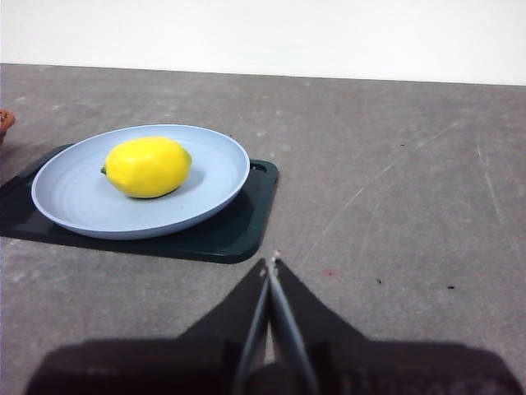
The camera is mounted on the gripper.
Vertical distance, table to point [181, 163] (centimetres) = 4
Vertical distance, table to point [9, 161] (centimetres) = 0
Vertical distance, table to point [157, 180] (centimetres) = 4
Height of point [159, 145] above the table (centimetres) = 6
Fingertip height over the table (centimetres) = 12
